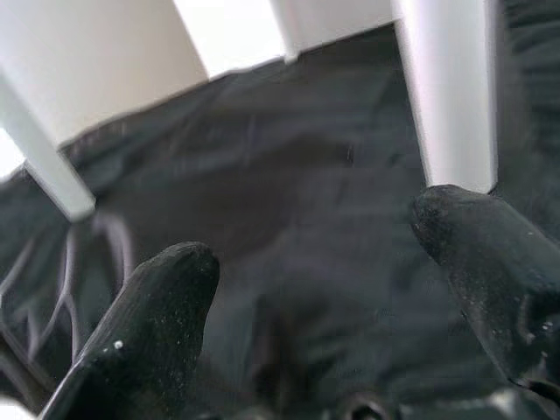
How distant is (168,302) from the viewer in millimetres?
72

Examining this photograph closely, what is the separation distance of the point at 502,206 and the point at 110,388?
8.5 centimetres

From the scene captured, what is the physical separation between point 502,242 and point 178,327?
66 millimetres

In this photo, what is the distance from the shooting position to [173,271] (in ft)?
0.260

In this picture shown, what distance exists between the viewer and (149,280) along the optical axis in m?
0.075

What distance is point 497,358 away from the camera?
0.068 metres

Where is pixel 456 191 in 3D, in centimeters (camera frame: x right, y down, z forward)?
(4.5, -0.4, 9.1)

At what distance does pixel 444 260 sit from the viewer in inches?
3.38

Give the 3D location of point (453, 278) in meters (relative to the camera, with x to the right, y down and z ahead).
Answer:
(0.040, 0.017, 0.082)

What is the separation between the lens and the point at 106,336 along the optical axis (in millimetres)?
61

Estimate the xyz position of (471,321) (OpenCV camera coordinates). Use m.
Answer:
(0.042, 0.026, 0.078)

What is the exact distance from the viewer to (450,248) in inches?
3.22

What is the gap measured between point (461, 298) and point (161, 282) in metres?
0.067

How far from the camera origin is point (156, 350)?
0.215 feet

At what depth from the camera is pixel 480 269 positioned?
70 millimetres

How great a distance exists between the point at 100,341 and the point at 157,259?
0.089ft
